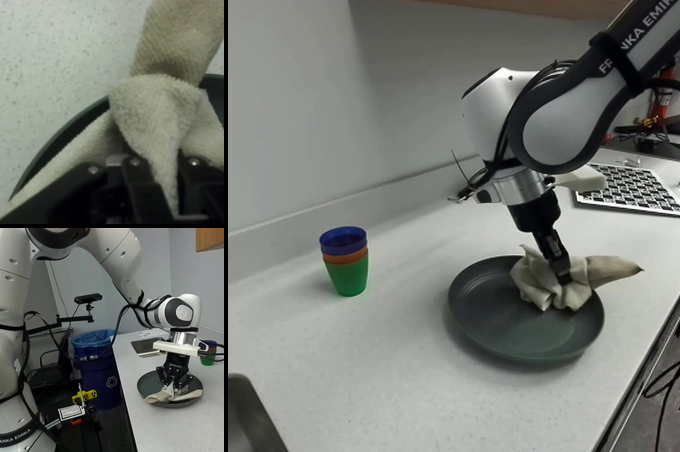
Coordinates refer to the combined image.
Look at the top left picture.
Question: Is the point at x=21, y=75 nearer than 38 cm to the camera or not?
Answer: yes

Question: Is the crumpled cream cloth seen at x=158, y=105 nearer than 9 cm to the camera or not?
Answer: no

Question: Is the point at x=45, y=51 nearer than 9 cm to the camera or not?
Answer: no

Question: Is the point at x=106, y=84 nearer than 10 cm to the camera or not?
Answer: no

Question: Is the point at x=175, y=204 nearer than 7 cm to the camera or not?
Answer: no

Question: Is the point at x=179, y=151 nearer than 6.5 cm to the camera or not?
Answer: no

